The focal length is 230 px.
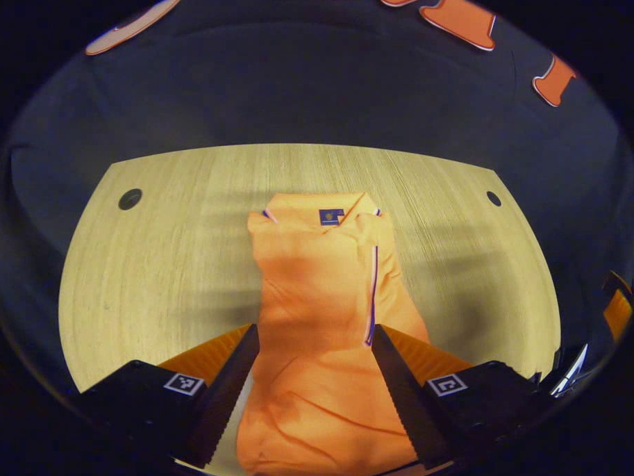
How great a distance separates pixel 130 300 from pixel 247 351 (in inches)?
11.02

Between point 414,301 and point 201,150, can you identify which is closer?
point 414,301

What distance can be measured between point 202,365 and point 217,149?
48.4 cm

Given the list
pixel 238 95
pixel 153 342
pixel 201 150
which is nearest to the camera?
pixel 153 342

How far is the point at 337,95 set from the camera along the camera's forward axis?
13.24 inches

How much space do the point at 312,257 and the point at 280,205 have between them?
0.113 metres

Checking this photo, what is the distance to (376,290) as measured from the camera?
0.296 meters

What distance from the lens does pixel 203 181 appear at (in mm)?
372

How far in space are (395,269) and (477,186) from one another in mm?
410

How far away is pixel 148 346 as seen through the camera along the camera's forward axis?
0.214 m

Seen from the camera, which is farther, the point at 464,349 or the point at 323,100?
the point at 323,100

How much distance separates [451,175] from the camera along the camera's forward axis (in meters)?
0.476

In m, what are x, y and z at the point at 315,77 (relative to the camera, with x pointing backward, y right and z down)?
(-0.292, -0.002, -0.318)

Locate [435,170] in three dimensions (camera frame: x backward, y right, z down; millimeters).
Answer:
(-472, 292, -190)

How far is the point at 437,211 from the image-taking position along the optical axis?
0.399 meters

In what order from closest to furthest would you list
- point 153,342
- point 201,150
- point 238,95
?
point 153,342 → point 238,95 → point 201,150

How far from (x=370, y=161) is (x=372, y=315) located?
1.168ft

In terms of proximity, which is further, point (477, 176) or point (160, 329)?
point (477, 176)

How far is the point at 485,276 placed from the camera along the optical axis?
32.9cm

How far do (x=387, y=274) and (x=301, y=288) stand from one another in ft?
0.415

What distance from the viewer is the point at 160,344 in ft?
0.727

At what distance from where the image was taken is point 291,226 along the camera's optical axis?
333 mm

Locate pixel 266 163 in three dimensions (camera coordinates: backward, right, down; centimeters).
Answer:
(-41.0, -10.0, -16.7)
